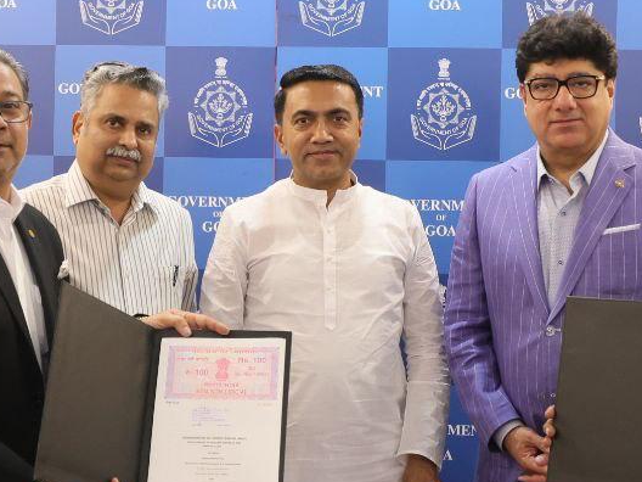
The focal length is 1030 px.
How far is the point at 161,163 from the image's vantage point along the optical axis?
4105 mm

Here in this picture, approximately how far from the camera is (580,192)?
2.55 m

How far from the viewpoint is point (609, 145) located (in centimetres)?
258

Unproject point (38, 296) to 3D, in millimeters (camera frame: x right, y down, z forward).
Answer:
(-627, 123, 2260)

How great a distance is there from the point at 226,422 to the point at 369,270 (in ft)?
3.13

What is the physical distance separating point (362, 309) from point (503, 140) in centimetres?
162

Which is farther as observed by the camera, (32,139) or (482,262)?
(32,139)

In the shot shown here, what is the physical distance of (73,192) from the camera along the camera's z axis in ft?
9.04

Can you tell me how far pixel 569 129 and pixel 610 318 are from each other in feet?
2.51

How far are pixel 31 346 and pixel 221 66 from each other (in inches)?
86.7

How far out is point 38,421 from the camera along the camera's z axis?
2125 millimetres

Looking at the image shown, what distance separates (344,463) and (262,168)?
1705 mm

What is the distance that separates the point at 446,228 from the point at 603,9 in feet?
3.50

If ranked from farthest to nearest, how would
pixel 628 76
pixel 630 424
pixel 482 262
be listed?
pixel 628 76 → pixel 482 262 → pixel 630 424

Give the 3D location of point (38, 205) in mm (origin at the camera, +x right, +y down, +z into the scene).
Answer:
(-769, -97, 2770)

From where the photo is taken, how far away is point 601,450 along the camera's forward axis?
1847 mm

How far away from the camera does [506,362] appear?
8.29ft

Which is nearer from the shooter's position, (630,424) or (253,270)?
(630,424)

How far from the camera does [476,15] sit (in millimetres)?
4114

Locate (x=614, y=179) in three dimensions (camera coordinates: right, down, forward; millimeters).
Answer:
(713, -149, 2518)

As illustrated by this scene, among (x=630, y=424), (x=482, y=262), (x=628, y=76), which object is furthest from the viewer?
(x=628, y=76)

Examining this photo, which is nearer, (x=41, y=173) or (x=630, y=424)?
(x=630, y=424)

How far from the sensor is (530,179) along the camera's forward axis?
2.60 meters
